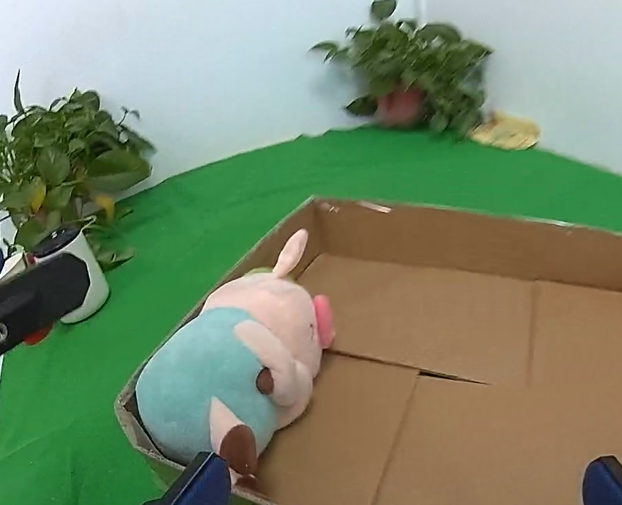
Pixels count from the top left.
Query: Estimate how far from the lens the pig @ column 237, row 364 is. Answer in centimetres. Number only.
Result: 24.6
Query: What's the distance to the spot at pixel column 225, row 146 from the camera position in centimetres? Number only.
Result: 122.6
Query: If I'm looking through this camera, how far away is the spot at pixel column 532, row 503 in centimetres? Number only.
Result: 19.1
Query: Figure out whether the spot at pixel column 80, row 125 or the spot at pixel column 257, row 87 is nearer the camera.
Result: spot at pixel column 80, row 125
Query: I'm trying to figure out if the spot at pixel column 442, row 471 or the spot at pixel column 297, row 66 is closer to the camera. Which?
Result: spot at pixel column 442, row 471
Query: How far from the camera would you say the spot at pixel column 483, row 32 is in centimetres? Number only.
Result: 105.4
Query: So how far is the spot at pixel column 297, row 66 from the pig @ column 237, row 364 in centimetres? Number only.
Result: 117.0
